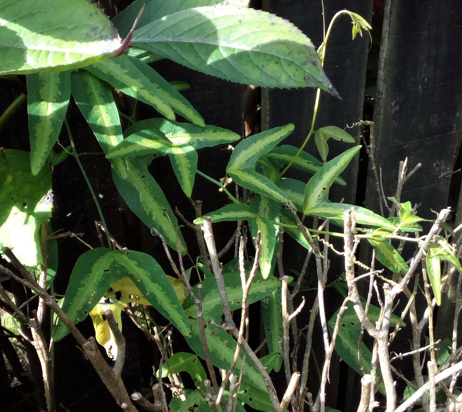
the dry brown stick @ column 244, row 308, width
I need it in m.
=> 0.006 m
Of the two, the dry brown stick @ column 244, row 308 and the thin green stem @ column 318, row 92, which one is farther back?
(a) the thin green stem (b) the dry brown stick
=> (a)
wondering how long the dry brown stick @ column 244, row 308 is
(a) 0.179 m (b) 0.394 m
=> (a)
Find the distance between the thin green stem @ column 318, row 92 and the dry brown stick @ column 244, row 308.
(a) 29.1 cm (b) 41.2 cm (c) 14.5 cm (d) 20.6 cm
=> (a)
